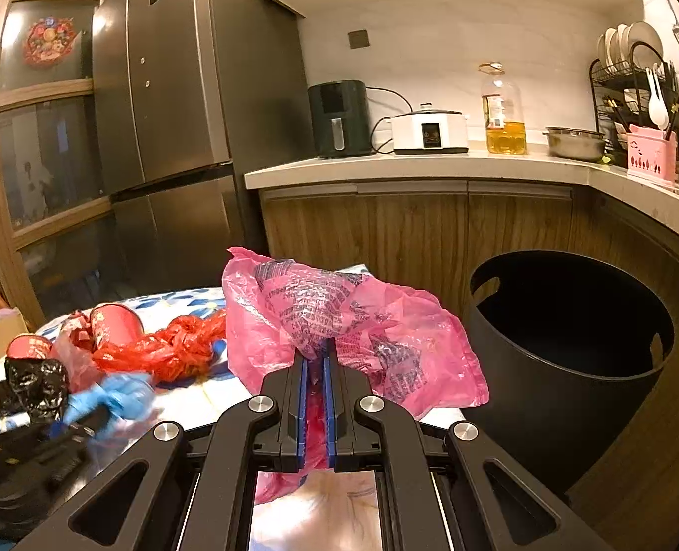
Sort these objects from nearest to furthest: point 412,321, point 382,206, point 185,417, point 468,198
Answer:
point 412,321, point 185,417, point 468,198, point 382,206

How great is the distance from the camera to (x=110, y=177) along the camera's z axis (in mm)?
951

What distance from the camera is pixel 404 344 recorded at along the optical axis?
136mm

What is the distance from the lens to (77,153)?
0.888 meters

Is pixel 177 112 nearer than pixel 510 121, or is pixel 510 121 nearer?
pixel 177 112

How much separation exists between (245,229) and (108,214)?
0.801 meters

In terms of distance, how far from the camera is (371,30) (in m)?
1.002

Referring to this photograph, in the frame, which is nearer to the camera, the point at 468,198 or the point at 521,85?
the point at 468,198

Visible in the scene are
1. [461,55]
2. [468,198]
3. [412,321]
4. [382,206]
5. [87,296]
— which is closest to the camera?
[412,321]

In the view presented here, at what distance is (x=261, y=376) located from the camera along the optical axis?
0.122 metres

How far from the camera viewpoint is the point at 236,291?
5.72 inches

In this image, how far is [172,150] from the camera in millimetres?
779

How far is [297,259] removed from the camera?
3.147 feet

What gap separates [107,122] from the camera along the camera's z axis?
0.832 m

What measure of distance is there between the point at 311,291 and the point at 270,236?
33.93 inches

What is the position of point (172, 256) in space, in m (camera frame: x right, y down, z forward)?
(-0.600, -0.068, 0.973)

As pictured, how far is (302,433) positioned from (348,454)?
0.050 feet

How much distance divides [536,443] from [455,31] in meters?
1.399

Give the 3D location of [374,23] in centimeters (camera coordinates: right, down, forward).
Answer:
(18.4, -110.4, 97.9)

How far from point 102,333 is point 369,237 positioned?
0.702 m

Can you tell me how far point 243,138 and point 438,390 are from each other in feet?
3.056

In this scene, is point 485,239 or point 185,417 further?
point 485,239

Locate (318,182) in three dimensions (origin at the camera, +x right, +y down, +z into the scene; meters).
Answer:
(-0.056, -0.261, 0.818)
